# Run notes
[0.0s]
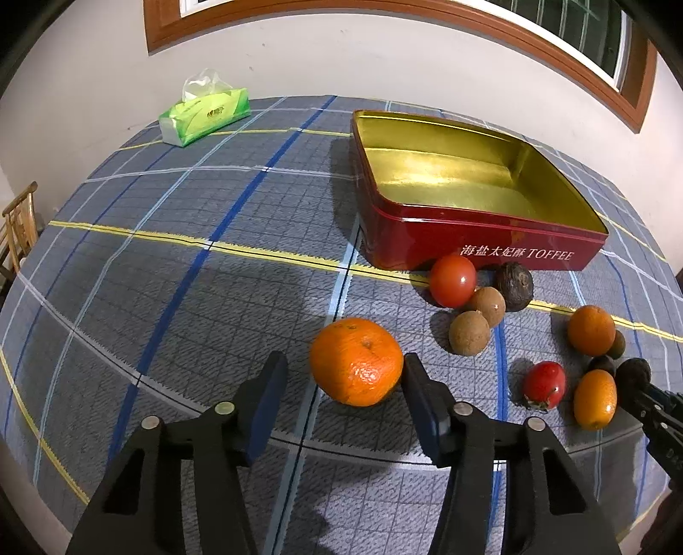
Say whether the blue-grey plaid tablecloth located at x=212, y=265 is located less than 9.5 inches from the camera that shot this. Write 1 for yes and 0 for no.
1
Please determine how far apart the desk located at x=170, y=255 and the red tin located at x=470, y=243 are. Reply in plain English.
It comes to 8 inches.
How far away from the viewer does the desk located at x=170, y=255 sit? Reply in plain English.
7 inches.
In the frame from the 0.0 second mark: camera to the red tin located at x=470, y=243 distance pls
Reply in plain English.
6 inches.
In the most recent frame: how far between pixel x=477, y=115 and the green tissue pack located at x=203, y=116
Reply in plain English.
24 inches
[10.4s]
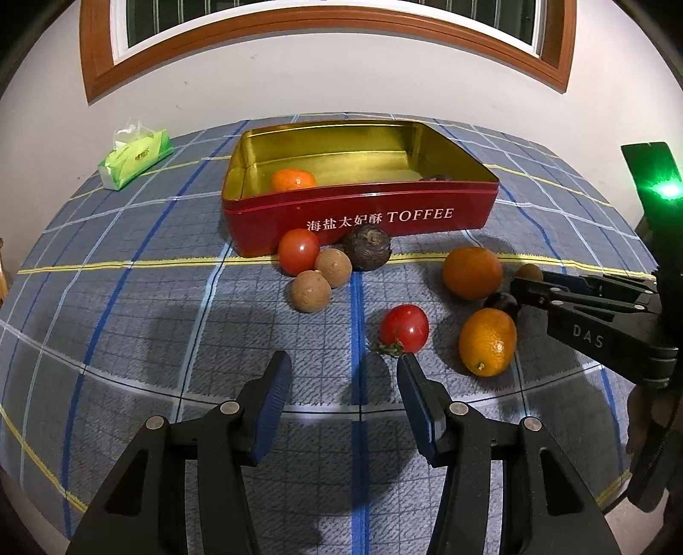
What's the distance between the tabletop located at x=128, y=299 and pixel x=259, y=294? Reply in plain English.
Close to 5 inches.
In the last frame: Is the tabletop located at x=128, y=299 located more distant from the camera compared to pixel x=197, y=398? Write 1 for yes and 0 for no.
1
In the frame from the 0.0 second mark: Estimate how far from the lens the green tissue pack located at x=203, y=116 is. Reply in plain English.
The camera is 11 inches from the green tissue pack located at x=203, y=116.
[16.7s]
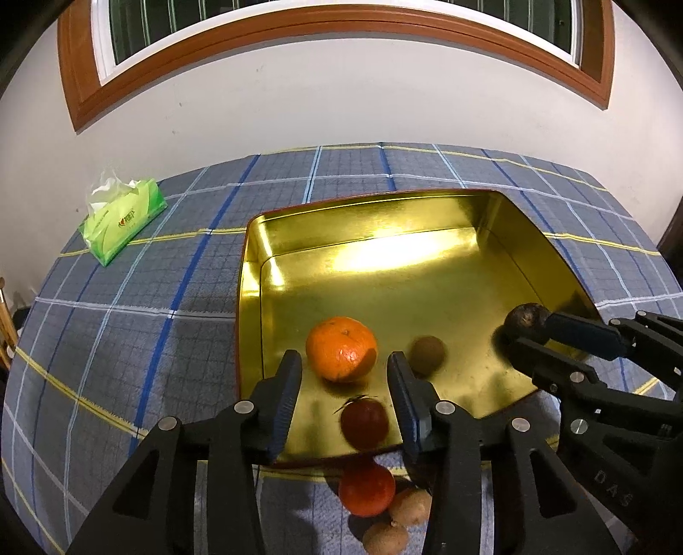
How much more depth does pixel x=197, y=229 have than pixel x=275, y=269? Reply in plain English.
I'd say 2 inches.
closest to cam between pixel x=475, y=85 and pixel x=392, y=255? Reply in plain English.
I'd say pixel x=392, y=255.
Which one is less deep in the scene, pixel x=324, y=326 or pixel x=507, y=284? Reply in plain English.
That would be pixel x=324, y=326.
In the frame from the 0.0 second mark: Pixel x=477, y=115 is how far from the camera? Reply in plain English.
I'd say 20 inches.
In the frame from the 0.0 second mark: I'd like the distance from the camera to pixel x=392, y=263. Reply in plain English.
Depth: 6 inches.
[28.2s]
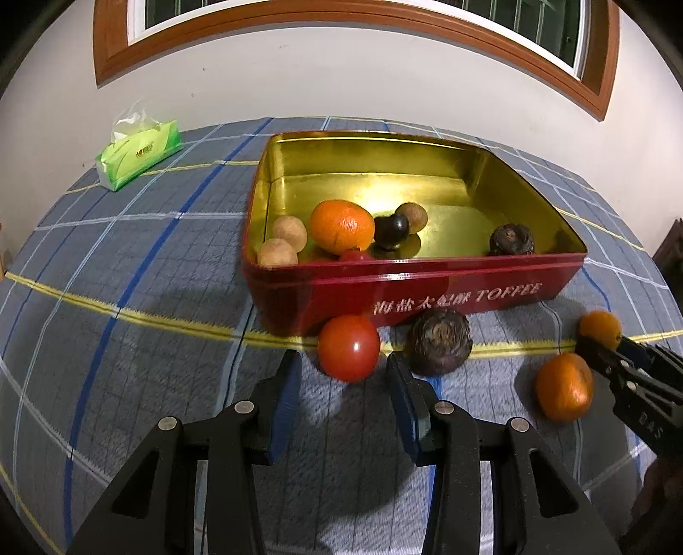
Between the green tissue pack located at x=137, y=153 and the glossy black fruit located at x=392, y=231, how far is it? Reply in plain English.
The distance is about 14 inches.
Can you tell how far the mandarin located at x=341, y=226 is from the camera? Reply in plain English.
Somewhere near 6 inches.
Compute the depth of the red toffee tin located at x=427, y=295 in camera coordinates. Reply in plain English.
It's about 5 inches away.
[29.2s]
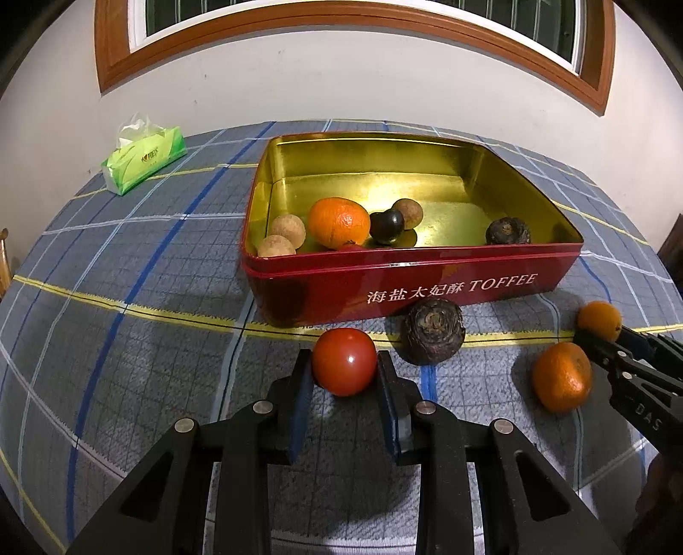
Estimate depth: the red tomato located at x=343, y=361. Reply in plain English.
About 4 inches from the camera.
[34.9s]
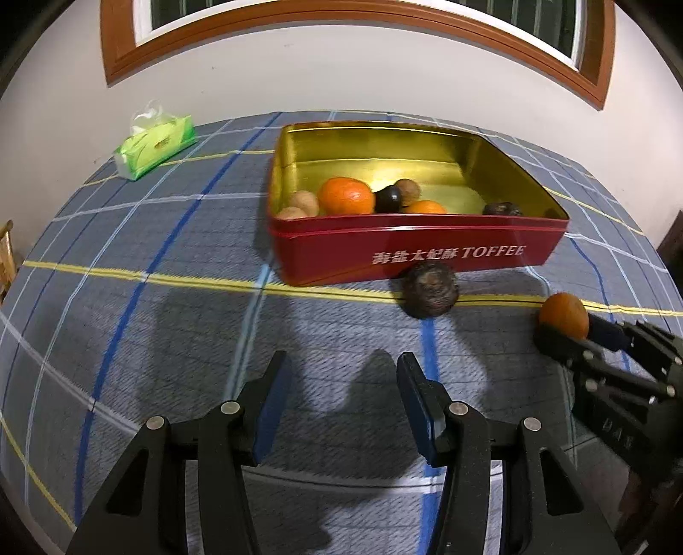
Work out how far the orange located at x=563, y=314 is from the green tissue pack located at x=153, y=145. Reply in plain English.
It's about 20 inches.
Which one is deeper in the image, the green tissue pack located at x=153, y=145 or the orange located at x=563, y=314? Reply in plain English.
The green tissue pack is further away.
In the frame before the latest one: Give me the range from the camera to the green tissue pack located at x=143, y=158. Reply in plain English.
Roughly 11 inches from the viewpoint.
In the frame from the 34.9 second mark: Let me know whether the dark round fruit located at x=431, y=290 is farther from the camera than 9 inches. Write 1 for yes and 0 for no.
0
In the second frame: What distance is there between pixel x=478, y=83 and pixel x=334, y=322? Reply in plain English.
Estimated: 31 inches.
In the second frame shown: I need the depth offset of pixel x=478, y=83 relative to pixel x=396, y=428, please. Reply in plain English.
About 15 inches.
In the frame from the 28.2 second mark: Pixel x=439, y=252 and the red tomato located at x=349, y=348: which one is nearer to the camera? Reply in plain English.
It looks like the red tomato located at x=349, y=348 is nearer.
